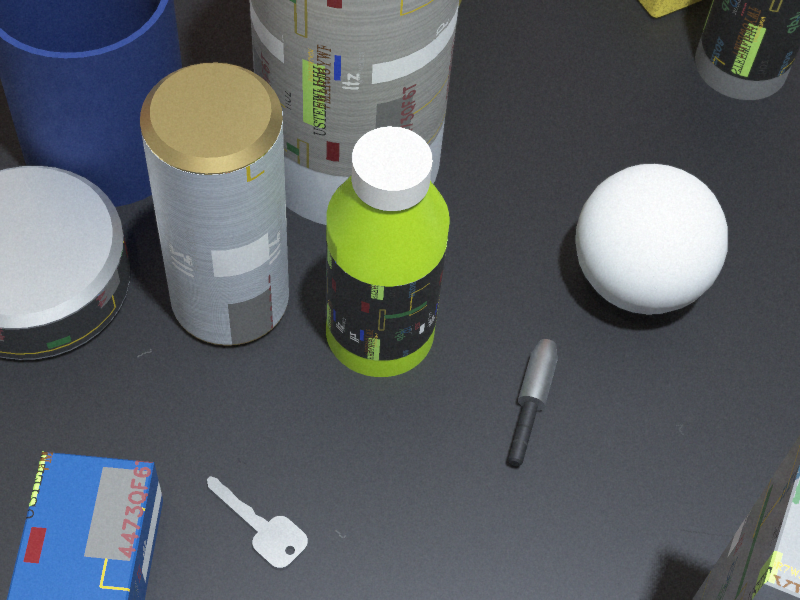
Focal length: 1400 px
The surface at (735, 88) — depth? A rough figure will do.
The camera is 71 centimeters from the surface at (735, 88).
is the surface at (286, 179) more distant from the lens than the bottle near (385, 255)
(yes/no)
Yes.
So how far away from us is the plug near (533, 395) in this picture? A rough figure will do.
Looks like 60 centimeters.
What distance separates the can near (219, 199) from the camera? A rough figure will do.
The can near (219, 199) sits about 53 centimeters away.
